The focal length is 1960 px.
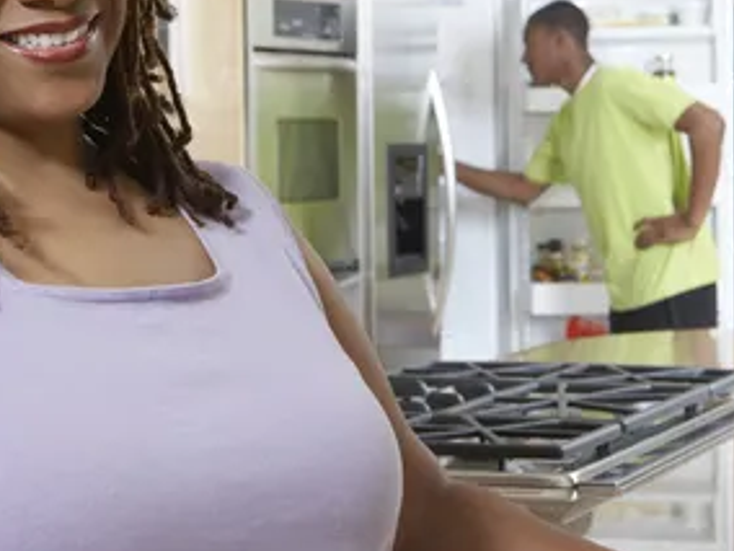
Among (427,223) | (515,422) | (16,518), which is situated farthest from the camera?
(427,223)

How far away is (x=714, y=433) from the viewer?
7.25 feet

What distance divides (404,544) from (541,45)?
3.72 m

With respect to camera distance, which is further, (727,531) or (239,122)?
(239,122)

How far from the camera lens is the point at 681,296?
15.8ft

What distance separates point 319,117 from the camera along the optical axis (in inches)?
167

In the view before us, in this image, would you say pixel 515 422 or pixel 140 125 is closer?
pixel 140 125

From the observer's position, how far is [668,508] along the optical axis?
1.75 metres

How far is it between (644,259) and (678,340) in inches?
59.4

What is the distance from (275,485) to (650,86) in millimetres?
3888

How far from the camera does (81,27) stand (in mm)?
1089

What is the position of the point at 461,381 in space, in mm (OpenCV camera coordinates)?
(120, 135, 2508)

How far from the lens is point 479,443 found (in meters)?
1.92

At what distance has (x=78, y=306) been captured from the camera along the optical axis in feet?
3.41

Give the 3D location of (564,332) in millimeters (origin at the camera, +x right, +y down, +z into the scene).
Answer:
(537, 154, 5359)

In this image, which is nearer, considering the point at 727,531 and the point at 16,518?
the point at 16,518

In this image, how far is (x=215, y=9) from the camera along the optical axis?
3969mm

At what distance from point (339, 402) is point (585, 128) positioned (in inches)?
152

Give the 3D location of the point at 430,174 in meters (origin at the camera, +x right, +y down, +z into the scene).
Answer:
(0.15, -0.24, 4.67)

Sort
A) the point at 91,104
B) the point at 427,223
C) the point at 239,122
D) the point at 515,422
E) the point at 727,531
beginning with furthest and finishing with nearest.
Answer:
the point at 427,223, the point at 239,122, the point at 515,422, the point at 727,531, the point at 91,104

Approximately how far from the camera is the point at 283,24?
405 centimetres

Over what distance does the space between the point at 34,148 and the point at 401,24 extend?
138 inches

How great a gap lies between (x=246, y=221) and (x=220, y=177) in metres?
0.06
